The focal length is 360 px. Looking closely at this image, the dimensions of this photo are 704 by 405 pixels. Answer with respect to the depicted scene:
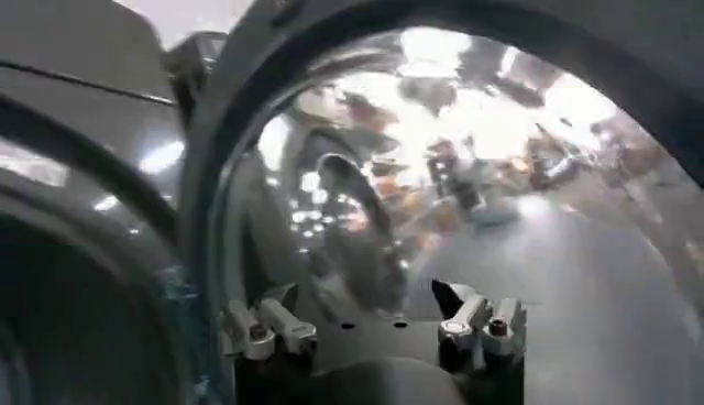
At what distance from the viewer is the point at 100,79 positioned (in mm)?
412

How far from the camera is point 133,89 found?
1.447ft
